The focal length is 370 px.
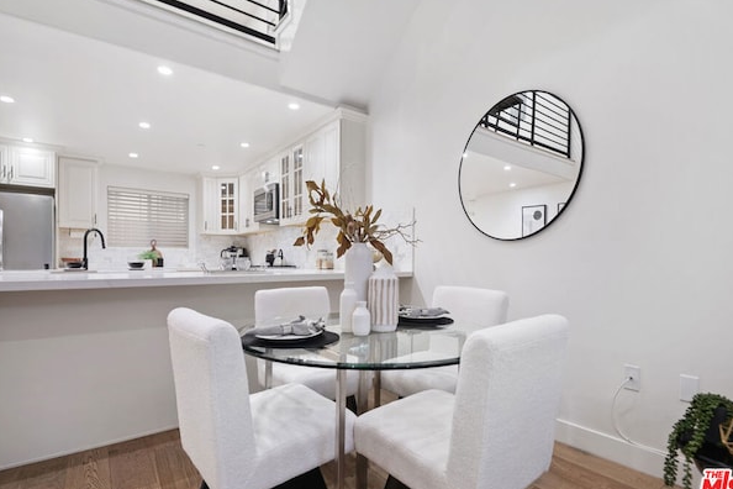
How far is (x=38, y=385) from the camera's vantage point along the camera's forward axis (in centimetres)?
183

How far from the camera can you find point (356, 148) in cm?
351

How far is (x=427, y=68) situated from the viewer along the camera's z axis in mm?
2987

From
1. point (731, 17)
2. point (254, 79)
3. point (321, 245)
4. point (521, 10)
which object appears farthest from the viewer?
point (321, 245)

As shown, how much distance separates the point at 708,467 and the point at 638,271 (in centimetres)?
89

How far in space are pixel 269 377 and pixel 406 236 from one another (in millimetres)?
1658

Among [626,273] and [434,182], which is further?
[434,182]

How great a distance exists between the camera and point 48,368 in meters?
1.86

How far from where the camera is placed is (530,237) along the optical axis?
2275mm

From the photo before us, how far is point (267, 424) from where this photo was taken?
1.23m

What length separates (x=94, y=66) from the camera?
2553 millimetres

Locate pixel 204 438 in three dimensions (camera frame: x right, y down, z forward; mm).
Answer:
(-445, 533, 1018)

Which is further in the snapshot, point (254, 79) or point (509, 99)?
point (254, 79)

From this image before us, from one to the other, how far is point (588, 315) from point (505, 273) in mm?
529

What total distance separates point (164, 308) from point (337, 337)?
52.3 inches

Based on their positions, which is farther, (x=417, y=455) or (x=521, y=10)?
(x=521, y=10)

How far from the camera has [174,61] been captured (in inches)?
99.2

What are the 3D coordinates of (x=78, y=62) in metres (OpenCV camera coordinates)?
(-1.94, -1.22, 2.51)

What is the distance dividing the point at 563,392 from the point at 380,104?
2669 millimetres

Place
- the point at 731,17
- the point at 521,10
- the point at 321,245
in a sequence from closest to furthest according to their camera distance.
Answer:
1. the point at 731,17
2. the point at 521,10
3. the point at 321,245

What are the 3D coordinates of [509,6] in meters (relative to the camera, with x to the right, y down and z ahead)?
(0.92, -1.53, 2.43)

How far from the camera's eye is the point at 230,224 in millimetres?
5645

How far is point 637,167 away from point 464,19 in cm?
164
